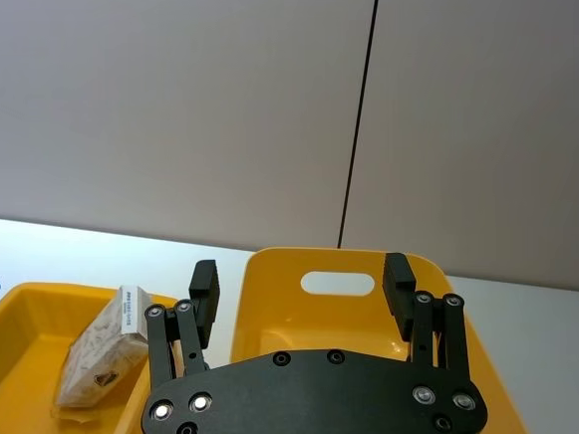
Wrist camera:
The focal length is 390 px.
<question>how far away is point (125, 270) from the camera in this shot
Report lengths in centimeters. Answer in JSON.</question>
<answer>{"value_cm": 52.6}</answer>
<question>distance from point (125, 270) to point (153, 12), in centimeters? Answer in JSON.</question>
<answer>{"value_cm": 32.2}</answer>
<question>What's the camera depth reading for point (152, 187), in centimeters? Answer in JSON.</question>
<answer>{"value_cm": 54.2}</answer>
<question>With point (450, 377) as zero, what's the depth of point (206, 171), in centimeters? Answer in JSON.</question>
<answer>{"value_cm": 40.4}</answer>
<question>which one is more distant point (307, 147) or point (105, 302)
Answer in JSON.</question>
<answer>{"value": "point (307, 147)"}</answer>
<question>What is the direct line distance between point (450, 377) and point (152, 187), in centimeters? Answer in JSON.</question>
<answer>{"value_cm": 49.9}</answer>
